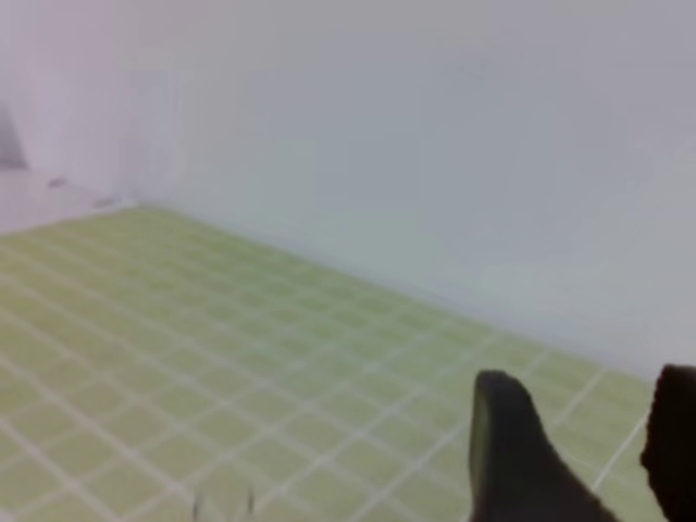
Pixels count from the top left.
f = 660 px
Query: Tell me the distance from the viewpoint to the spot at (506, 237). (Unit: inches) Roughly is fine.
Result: Looks like 23 in.
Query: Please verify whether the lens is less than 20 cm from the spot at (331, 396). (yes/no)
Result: no
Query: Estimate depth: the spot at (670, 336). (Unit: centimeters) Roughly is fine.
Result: I'd say 53 cm.
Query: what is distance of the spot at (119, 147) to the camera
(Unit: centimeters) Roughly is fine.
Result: Close to 93 cm.
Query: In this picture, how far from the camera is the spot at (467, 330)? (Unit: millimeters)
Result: Roughly 608 mm from the viewpoint.
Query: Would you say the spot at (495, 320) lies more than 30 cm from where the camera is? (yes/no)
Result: yes
